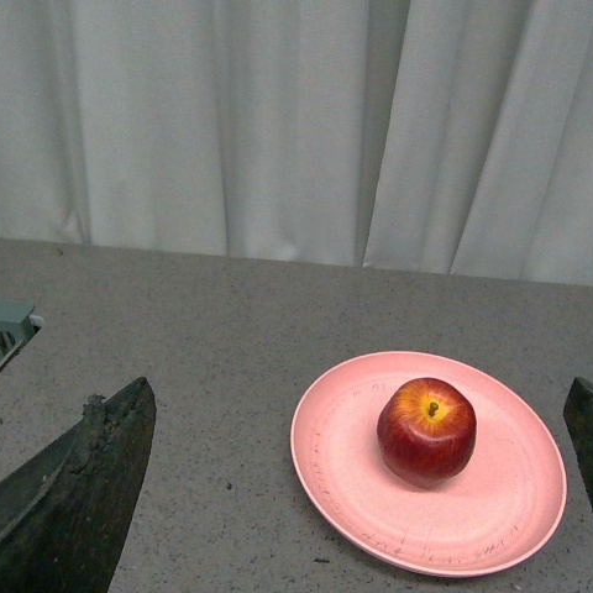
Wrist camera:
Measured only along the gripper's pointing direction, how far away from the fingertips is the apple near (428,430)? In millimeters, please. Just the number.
195
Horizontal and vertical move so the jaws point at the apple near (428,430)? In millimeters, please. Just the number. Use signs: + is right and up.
(+80, -201)
